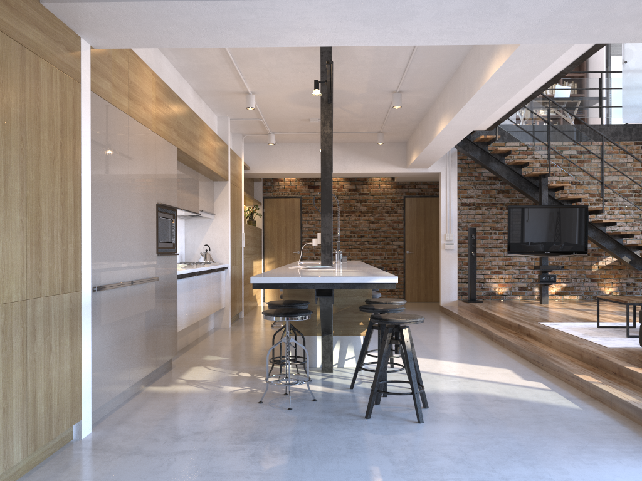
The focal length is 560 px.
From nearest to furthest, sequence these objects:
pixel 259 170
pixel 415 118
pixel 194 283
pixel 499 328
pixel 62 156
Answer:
1. pixel 62 156
2. pixel 194 283
3. pixel 499 328
4. pixel 415 118
5. pixel 259 170

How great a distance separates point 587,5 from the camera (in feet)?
8.95

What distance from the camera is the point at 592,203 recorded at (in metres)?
9.34

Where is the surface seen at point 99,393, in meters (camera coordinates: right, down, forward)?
(-1.33, 0.87, 3.34)

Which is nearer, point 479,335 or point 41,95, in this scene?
point 41,95

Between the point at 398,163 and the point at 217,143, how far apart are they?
3671 mm

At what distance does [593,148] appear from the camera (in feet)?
27.5

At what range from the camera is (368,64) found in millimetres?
5440

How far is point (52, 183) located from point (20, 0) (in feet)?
2.75

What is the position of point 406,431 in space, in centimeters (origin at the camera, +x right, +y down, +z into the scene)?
(50, 106, 322)

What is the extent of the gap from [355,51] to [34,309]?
3630 mm

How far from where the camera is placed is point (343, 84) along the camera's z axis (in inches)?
239

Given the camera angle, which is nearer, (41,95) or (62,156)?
(41,95)

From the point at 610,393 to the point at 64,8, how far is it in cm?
395

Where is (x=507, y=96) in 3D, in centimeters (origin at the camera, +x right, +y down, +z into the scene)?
(166, -136, 495)

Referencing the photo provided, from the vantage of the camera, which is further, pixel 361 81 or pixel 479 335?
pixel 479 335

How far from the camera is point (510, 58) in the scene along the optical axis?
157 inches

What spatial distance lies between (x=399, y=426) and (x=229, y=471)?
1.12 meters

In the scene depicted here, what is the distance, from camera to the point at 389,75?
577cm

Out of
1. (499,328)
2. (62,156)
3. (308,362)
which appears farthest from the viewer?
(499,328)

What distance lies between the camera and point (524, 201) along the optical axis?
30.7 feet

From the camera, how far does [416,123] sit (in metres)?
8.00

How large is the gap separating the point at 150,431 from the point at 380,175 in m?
7.26
